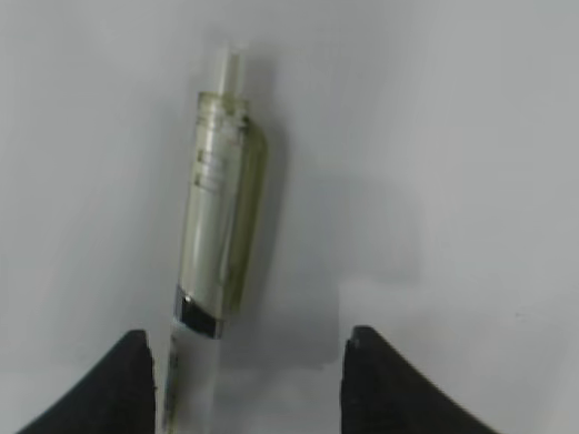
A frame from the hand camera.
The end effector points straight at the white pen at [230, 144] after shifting 0.3 centimetres to the left and 4.4 centimetres up.
